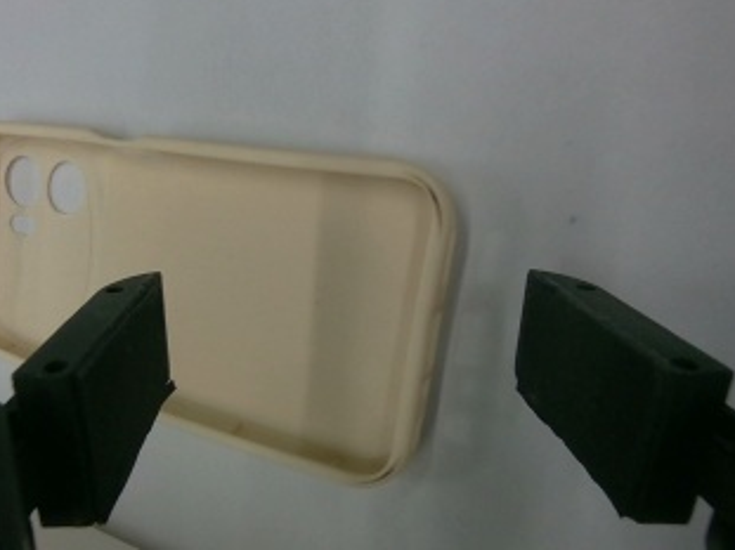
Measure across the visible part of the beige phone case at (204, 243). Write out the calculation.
Actual size ~ 8.7 cm
Edge pixels: (186, 420), (214, 146)
Apparent size = sqrt((214 - 186)**2 + (420 - 146)**2) = 275 px
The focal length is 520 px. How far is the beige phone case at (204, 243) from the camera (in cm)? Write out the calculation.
Distance = focal length * actual size / apparent size = 520 * 8.7 / 275 = 16.5 cm
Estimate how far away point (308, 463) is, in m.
0.146
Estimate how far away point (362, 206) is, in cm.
13.6
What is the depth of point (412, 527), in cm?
13.8
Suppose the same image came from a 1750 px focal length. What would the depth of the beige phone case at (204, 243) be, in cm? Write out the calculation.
Distance = focal length * actual size / apparent size = 1750 * 8.7 / 275 = 55.4 cm
